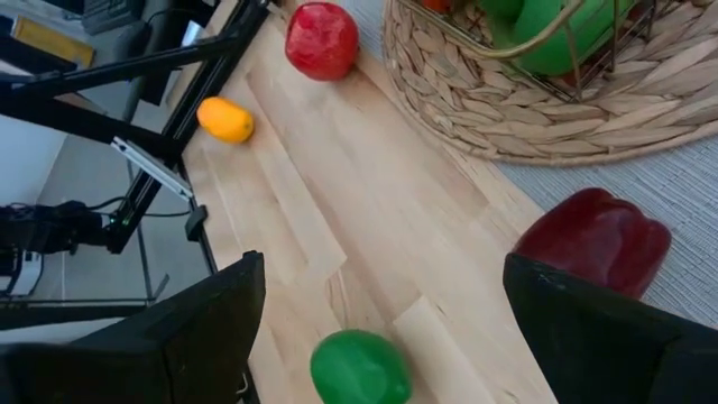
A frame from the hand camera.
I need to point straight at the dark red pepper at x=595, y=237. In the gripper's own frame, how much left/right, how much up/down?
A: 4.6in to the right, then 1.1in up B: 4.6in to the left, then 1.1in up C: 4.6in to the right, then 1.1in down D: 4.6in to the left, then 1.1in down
C

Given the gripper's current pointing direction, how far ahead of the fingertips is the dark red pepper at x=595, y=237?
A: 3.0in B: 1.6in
A

